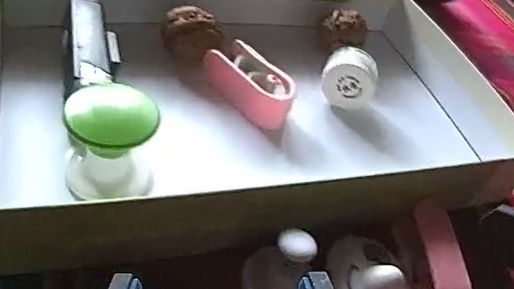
Which side edge of the image is the white cap @ column 348, row 79 not nearer to than the green-capped knob, left or right?
a: right
b: left
Answer: b
In the camera's view, should the gripper head right or left to get from the white cap @ column 348, row 79 to the green-capped knob?
a: left
b: right
Answer: a
